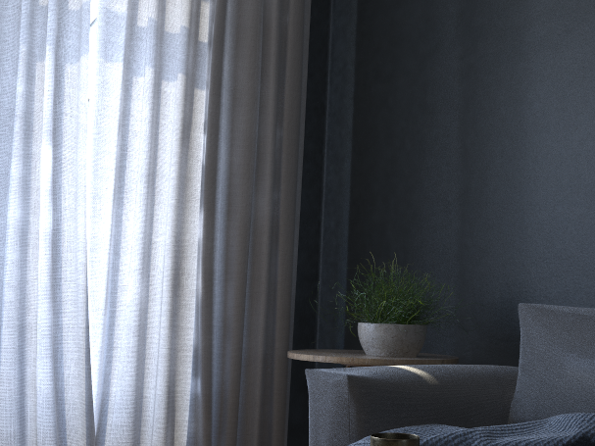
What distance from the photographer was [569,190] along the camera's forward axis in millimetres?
2854

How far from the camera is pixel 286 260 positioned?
11.7ft

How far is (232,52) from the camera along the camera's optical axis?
3.53m

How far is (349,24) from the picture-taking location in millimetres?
3937

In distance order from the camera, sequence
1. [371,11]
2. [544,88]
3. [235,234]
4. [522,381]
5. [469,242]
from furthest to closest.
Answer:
[371,11] > [235,234] > [469,242] > [544,88] > [522,381]

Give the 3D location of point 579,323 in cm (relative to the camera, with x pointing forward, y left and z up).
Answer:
(239, -79, -28)

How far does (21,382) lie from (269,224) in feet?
3.63

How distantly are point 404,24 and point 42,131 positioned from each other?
1.53m

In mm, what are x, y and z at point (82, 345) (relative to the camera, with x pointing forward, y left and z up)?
(3066, 732, -420)

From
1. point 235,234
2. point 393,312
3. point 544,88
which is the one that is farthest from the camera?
point 235,234

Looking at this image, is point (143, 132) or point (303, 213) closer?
point (143, 132)

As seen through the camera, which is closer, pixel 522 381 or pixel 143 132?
pixel 522 381

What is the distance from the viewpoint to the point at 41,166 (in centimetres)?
305

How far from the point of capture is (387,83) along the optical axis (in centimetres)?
368

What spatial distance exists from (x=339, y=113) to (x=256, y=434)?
4.79 ft

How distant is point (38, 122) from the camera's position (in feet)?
9.78

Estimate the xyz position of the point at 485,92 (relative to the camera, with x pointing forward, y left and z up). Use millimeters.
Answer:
(3207, -705, 489)

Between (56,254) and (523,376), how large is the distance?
1583 millimetres

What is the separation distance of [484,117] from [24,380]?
184 cm

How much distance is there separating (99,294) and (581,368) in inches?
66.9

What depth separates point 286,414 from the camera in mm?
3591

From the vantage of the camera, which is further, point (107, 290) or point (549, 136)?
point (107, 290)

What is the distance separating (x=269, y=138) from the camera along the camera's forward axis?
11.6ft
